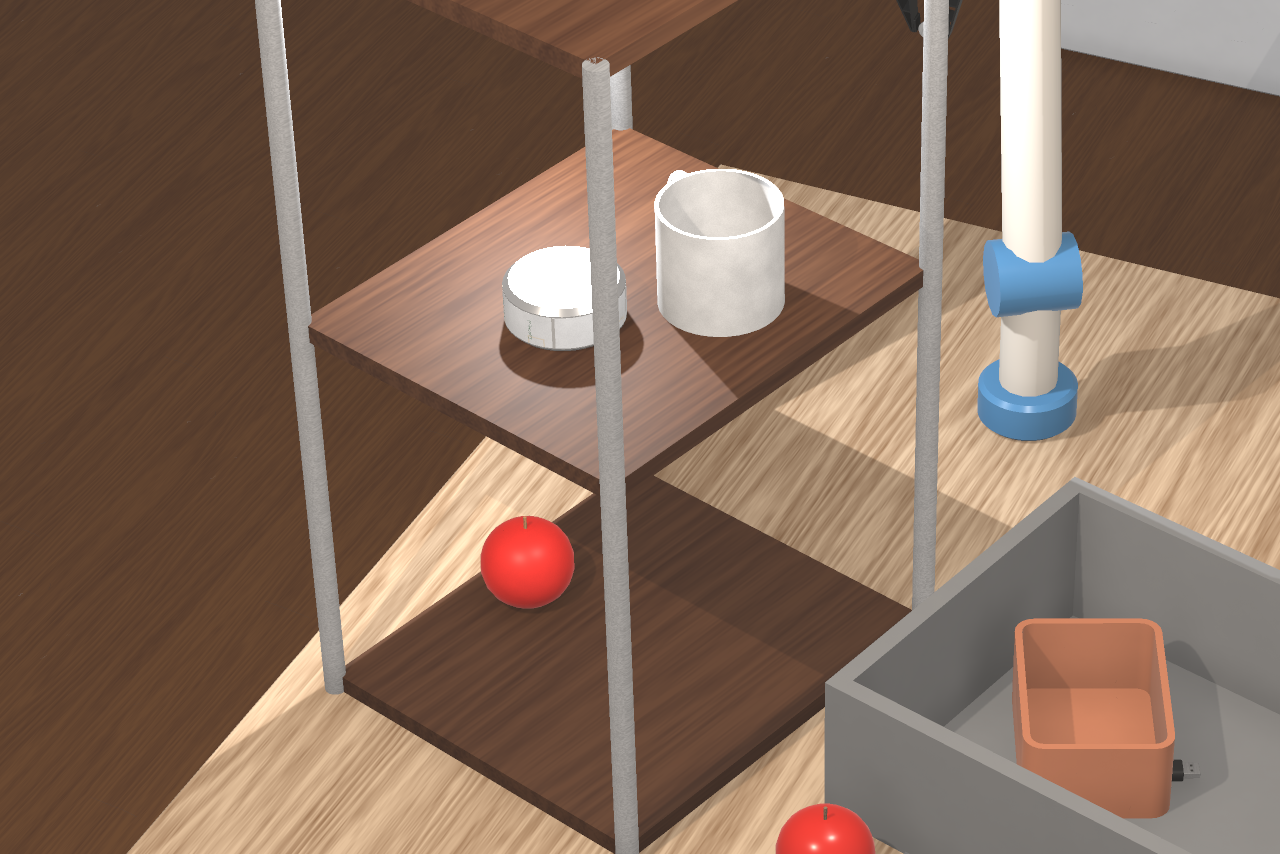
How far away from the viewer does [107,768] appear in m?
3.69

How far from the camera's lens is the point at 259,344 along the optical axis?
13.977 feet

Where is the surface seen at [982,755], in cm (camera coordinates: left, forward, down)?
(-23.1, 253.5, 22.2)

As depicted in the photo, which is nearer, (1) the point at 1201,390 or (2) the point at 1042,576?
(2) the point at 1042,576

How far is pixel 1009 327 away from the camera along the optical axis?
9.770ft

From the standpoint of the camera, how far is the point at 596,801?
266.6 centimetres

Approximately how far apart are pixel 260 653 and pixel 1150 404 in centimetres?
113.7

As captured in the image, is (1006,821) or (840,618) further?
(840,618)

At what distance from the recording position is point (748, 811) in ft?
8.77

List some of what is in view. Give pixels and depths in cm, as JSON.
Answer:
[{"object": "mug", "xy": [720, 252], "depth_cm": 252.8}]

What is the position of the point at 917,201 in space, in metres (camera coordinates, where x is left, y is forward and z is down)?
(-0.330, 4.460, -0.268)

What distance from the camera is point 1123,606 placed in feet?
9.16

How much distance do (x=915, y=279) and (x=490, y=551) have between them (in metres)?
0.41

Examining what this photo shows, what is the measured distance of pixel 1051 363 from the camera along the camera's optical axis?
3.00 m

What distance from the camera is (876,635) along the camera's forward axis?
9.202 feet

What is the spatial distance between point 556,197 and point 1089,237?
177.3 centimetres

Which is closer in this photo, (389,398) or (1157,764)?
(1157,764)

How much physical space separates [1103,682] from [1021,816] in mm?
256
